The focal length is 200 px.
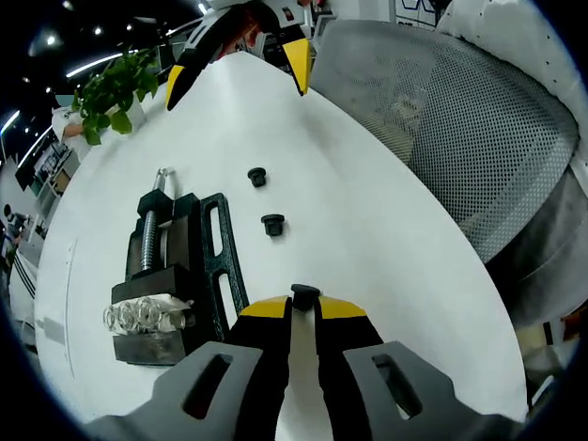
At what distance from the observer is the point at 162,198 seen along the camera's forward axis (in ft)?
0.514

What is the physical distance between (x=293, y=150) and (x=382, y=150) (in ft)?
0.337

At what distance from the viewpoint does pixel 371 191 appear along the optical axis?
0.555 feet

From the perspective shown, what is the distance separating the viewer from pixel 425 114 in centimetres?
17.0

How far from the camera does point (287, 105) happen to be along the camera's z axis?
29.9cm

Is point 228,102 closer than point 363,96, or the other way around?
point 363,96

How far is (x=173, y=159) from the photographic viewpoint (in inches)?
10.42

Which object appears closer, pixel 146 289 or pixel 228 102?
pixel 146 289

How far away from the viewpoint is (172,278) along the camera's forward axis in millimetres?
102

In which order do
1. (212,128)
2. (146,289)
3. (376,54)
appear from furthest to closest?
(212,128) → (376,54) → (146,289)

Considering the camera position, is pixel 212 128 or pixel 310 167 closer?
pixel 310 167

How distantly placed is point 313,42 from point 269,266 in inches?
91.33

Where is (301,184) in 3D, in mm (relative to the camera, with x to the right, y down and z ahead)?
(8, -34, 186)

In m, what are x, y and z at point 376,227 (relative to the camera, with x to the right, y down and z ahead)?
(0.065, 0.006, 0.149)

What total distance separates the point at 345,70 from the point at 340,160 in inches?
7.74

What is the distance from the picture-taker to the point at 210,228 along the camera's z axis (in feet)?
0.565

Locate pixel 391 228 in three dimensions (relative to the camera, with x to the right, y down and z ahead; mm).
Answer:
(77, 6, 145)

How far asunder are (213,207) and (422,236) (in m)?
0.191

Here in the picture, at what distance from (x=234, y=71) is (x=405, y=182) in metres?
0.789

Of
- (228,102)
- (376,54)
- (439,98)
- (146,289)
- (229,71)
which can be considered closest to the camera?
(146,289)

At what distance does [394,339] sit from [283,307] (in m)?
0.077

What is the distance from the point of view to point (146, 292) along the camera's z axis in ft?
0.316

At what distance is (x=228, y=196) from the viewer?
0.192m
